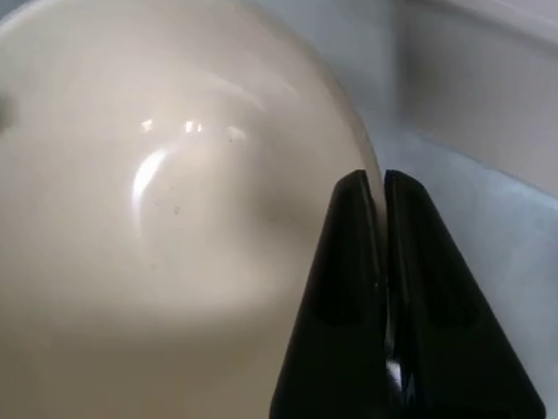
- Quick one: depth of the point at <113, 181>?
- 0.213 metres
- For this image, determine the depth of the point at <160, 71>.
- 0.190 metres
- What's the 3D distance the point at <111, 109> to the point at <192, 415>?
- 0.126 metres
- What's the range from the camera to the point at <192, 415>?
- 0.184 metres
- Are the camera and the point at <111, 109> separated by more than 0.3 metres?
- nope
- I need to know which is nearer the camera, the point at <135, 278> or the point at <47, 398>.
- the point at <47, 398>
- Estimate the distance from the camera to the point at <90, 401>.
- 0.187 metres
